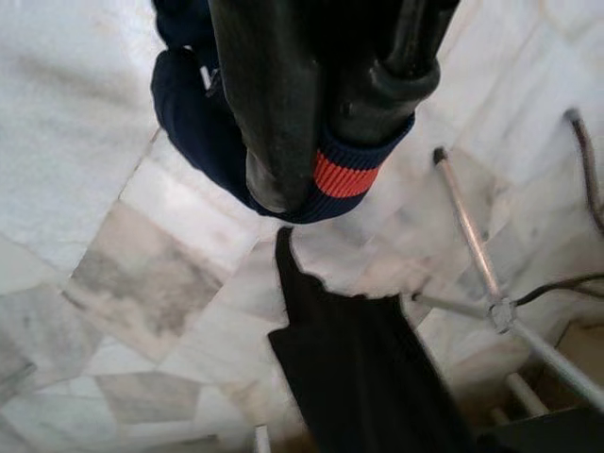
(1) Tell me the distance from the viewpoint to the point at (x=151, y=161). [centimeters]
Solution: 69.2
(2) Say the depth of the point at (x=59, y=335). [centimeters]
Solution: 85.8
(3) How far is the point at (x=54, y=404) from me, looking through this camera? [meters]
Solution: 0.969
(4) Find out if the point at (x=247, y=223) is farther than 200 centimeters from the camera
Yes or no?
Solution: No.
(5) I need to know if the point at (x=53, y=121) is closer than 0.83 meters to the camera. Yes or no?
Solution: Yes.
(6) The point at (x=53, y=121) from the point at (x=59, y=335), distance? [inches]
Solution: 19.8
